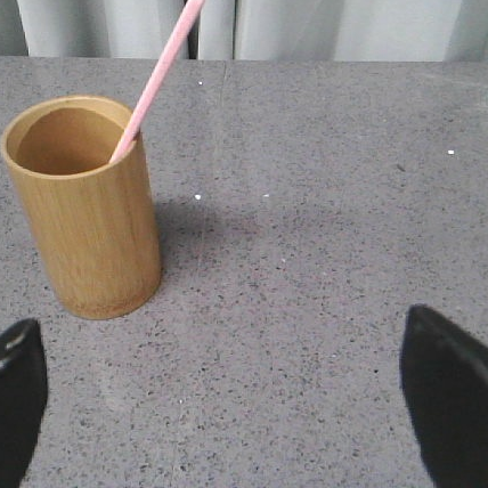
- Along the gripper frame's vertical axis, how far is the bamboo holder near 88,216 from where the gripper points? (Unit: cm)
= down by 4.7
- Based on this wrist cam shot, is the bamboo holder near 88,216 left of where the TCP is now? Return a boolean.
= true
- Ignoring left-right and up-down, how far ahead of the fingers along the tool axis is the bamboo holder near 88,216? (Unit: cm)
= 19.1
